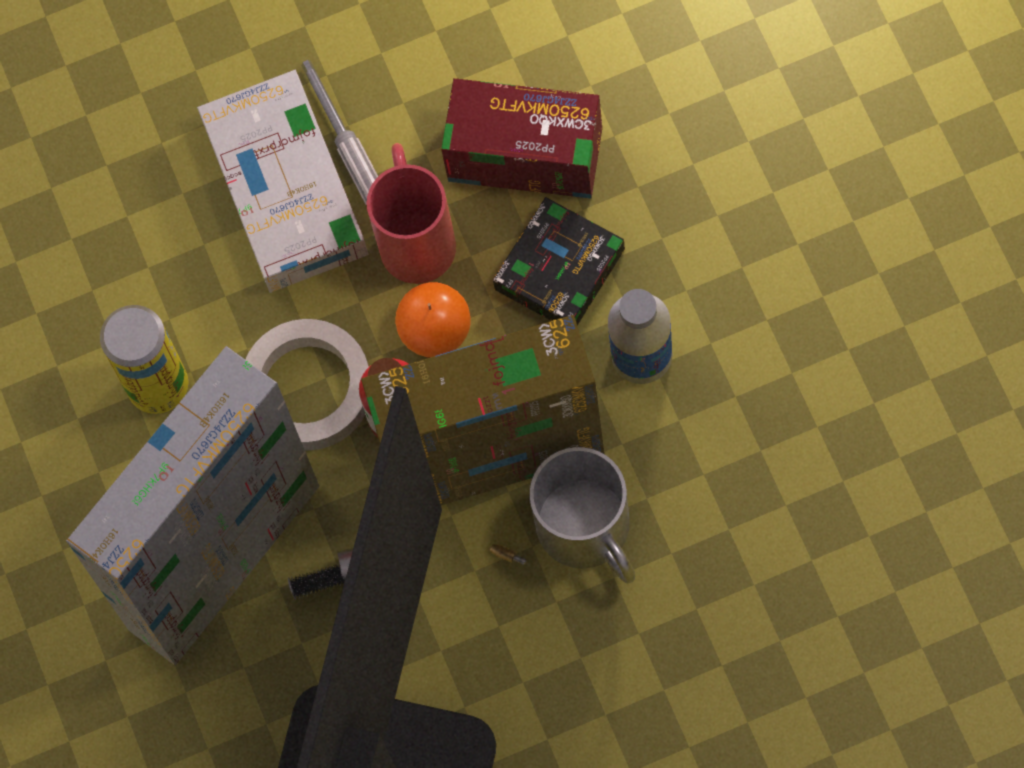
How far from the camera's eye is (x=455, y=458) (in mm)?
2705

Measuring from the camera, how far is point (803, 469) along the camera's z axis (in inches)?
110.32

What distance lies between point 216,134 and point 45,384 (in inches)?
10.18

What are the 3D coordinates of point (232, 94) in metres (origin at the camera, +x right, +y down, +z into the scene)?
(-0.240, -0.249, 2.900)

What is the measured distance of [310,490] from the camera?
2.81m

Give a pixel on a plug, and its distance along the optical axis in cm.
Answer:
(507, 554), 278.5 cm

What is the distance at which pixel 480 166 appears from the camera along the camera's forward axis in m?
2.86

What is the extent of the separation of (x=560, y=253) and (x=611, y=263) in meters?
0.04

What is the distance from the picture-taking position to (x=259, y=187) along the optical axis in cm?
287.2

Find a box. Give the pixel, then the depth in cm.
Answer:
(522, 138), 283.1 cm

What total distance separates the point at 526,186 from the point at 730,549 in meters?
0.36

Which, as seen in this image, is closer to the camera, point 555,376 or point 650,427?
point 555,376

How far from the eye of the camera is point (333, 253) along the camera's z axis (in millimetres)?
2853

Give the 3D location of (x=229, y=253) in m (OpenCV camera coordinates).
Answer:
(-0.242, -0.112, 2.895)

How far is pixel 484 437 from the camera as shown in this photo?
8.782 ft

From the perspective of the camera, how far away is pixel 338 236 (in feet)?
9.36

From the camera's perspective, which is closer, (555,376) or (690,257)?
(555,376)

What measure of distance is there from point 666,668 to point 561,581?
114 mm
